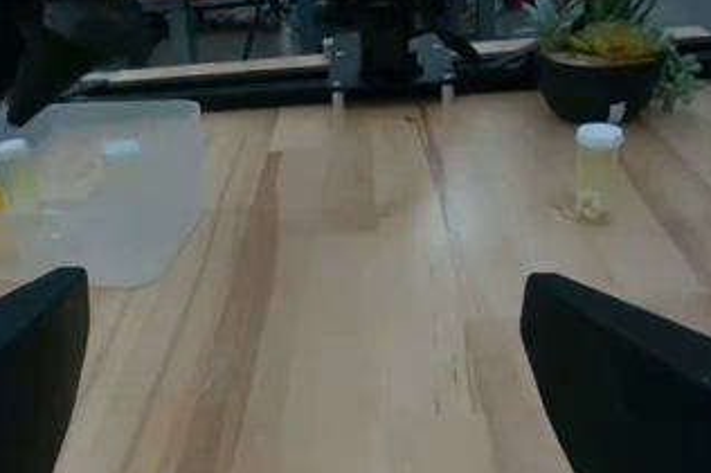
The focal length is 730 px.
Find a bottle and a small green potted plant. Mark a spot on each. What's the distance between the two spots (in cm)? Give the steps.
Bottle: pixel (597, 136), depth ≈ 45.6 cm
Small green potted plant: pixel (613, 68), depth ≈ 58.5 cm
Gap in the image plane ≈ 9.7 cm
Depth gap = 58.5 - 45.6 = 12.9 cm
Straight-line distance = sqrt(gap in the image plane^2 + depth gap^2) = sqrt(9.7^2 + 12.9^2) = 16.1 cm
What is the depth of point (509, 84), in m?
0.72
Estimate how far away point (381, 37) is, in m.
0.71
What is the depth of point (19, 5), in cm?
45.4
